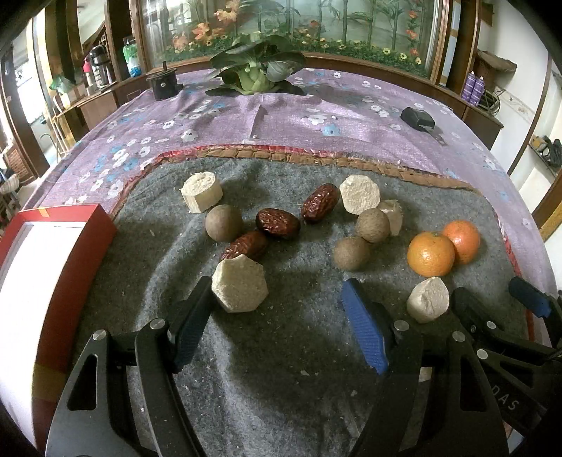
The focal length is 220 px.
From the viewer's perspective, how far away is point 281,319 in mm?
109

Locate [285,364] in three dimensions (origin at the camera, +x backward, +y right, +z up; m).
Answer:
(-0.094, 0.004, -0.068)

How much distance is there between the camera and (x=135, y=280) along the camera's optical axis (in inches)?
4.61

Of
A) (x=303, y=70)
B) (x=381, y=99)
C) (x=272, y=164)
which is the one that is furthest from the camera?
(x=303, y=70)

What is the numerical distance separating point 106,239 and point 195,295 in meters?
0.102

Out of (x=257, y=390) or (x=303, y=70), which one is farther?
(x=303, y=70)

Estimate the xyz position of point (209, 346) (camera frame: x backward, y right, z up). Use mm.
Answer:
(-98, -36, -61)

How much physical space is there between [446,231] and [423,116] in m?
0.262

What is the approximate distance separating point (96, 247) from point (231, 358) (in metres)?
0.121

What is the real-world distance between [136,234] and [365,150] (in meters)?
0.229

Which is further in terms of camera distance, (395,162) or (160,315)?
(395,162)

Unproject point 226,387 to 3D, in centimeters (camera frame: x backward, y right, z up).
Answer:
(-8.5, -2.6, -7.8)

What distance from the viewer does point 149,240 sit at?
0.451 feet

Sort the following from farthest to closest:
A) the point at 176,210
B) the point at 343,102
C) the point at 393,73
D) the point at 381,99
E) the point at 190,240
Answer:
1. the point at 393,73
2. the point at 381,99
3. the point at 343,102
4. the point at 176,210
5. the point at 190,240

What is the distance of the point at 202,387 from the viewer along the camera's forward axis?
0.083 m

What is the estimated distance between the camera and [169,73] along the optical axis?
33.0 centimetres

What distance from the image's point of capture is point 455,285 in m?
0.116

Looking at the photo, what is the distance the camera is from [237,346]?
99 millimetres

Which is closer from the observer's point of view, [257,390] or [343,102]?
[257,390]

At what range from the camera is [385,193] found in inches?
6.60

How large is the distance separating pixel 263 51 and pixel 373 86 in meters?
0.317

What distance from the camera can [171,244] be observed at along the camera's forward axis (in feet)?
0.445

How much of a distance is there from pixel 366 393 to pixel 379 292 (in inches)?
2.41
